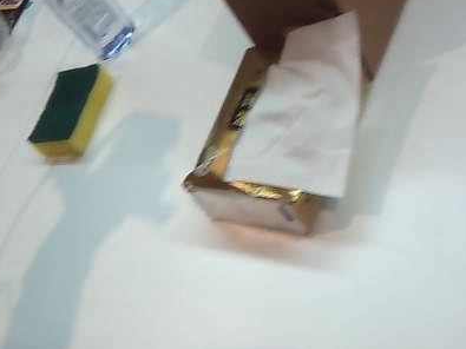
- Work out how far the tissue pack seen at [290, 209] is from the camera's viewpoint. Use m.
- 0.377 meters
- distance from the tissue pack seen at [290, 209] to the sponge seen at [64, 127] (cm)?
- 33.8 centimeters
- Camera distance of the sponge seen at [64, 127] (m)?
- 0.606 meters
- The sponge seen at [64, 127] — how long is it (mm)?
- 122 millimeters
